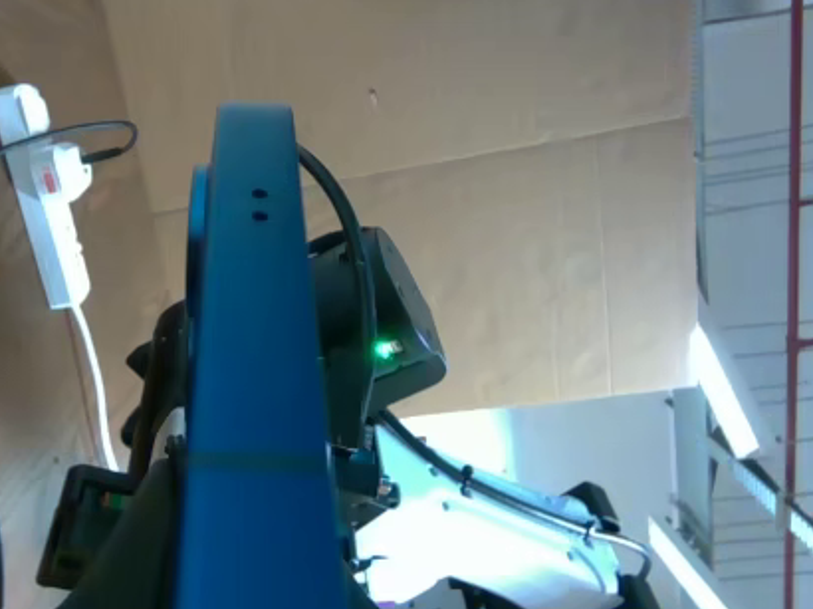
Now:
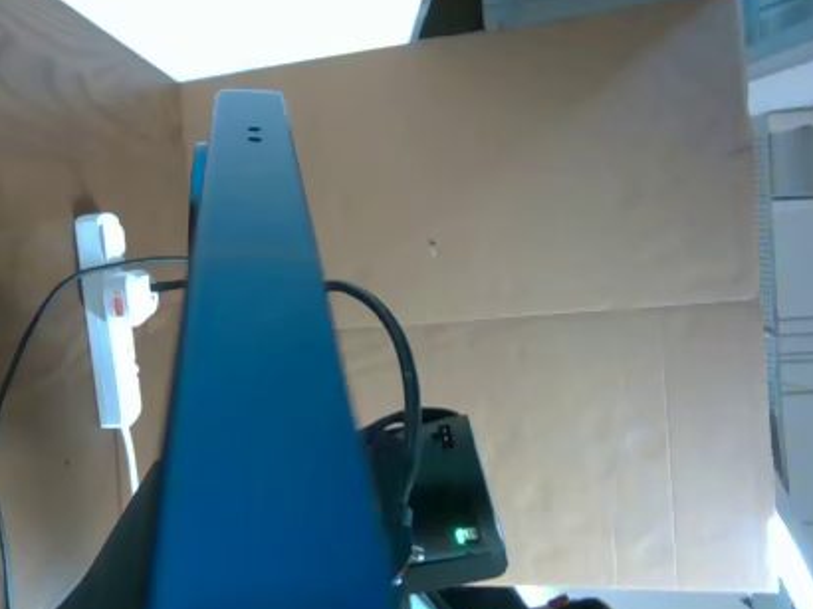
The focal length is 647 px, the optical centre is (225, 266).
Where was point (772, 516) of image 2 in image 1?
[694, 322]
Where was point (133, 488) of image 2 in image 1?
[94, 363]
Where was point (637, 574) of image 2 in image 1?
[576, 386]
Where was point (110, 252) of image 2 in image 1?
[32, 126]
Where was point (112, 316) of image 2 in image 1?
[44, 193]
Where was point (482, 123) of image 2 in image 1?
out of view
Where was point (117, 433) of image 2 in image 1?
[69, 312]
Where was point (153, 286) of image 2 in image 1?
[84, 158]
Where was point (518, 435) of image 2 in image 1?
[465, 274]
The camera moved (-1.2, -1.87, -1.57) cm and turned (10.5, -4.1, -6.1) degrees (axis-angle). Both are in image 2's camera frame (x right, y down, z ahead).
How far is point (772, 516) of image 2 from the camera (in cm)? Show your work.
Match in image 1: (694, 322)
Lens distortion: too large to triangulate
Estimated depth ≈ 85.8 cm
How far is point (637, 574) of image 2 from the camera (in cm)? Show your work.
Match in image 1: (576, 386)
Lens distortion: small
With the camera's turn undone = (576, 386) rotated by (-10.5, 4.1, 6.1) degrees = (639, 567)
Disparity in y = 567 - 574 = -7 px, too small to triangulate
Estimated depth ≈ 90.5 cm
